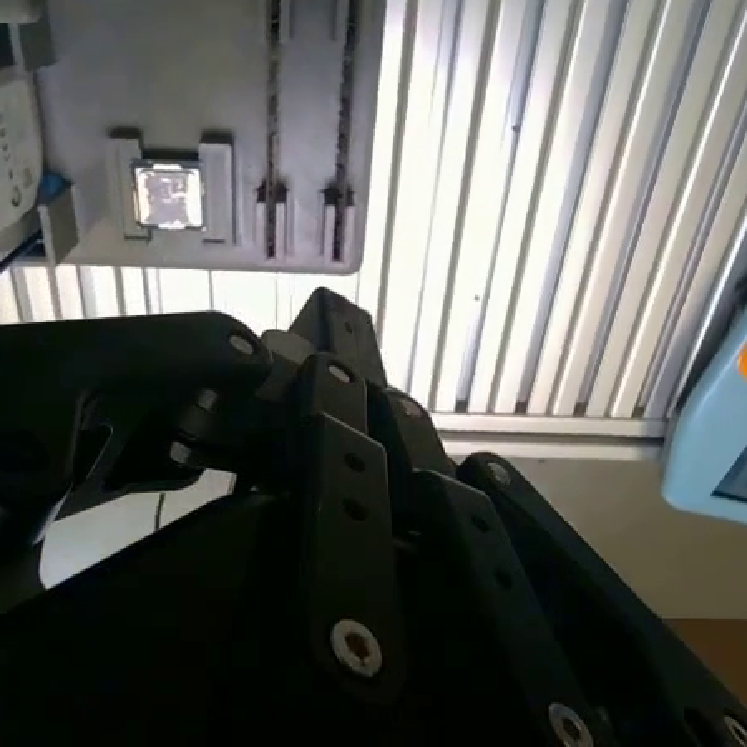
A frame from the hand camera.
In reality, the square silver processor chip is 3.5cm wide.
